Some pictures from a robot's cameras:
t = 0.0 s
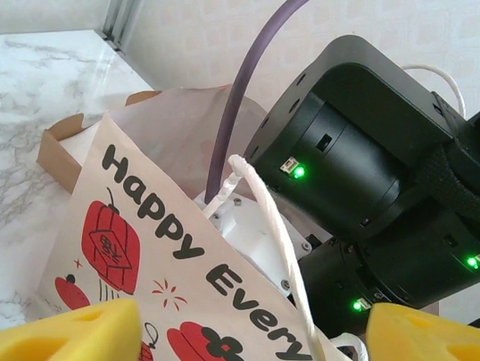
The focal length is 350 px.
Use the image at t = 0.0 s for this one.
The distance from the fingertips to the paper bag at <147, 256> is 10.3 cm.
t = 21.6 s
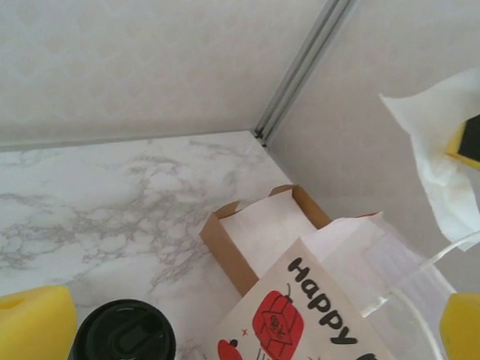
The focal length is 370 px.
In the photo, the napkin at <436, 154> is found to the right of the gripper.
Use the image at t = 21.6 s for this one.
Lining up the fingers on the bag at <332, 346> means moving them 4.9 cm right and 13.9 cm down.
